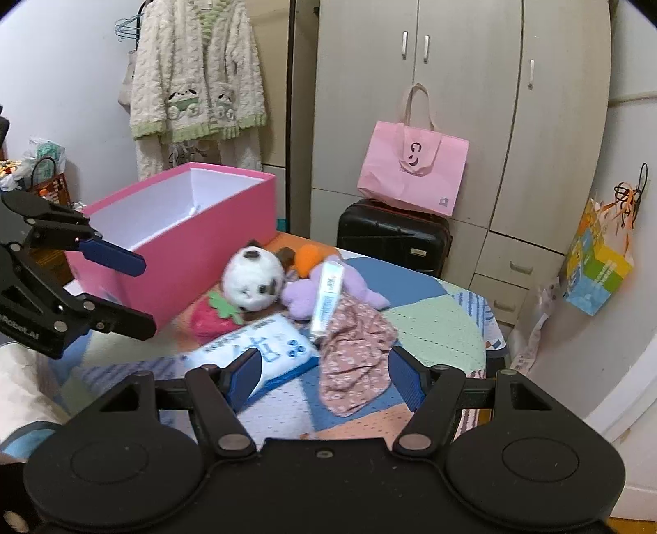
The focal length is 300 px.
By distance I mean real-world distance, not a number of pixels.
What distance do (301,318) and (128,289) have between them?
19.1 centimetres

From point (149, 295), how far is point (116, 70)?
155.4 centimetres

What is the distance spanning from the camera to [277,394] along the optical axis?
0.271 metres

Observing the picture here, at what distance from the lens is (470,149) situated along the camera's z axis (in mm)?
866

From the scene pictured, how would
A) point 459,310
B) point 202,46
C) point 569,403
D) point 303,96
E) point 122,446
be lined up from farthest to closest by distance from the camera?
1. point 303,96
2. point 202,46
3. point 569,403
4. point 459,310
5. point 122,446

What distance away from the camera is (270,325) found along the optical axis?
0.316 metres

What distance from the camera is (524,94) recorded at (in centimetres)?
67.9

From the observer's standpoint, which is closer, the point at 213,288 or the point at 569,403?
the point at 213,288

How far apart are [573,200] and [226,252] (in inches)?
43.64

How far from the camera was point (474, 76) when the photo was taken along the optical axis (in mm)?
722

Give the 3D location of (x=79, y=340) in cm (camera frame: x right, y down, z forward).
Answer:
(-30.2, 6.9, 28.6)

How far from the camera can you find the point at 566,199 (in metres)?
0.791

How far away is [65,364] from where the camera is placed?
25.4 cm

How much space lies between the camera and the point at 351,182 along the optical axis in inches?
43.66

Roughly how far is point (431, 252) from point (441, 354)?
2.042ft

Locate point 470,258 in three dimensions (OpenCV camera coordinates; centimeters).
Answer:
(56.2, -10.1, 107.6)

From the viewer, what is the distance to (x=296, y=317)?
0.340 m

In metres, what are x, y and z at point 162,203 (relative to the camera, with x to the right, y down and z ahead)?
(-0.290, -0.147, 0.485)

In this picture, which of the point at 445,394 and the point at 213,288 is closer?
the point at 445,394

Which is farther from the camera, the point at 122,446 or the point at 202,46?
the point at 202,46

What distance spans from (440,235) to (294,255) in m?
0.608

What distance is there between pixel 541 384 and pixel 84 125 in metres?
2.243

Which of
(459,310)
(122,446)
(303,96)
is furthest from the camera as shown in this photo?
(303,96)
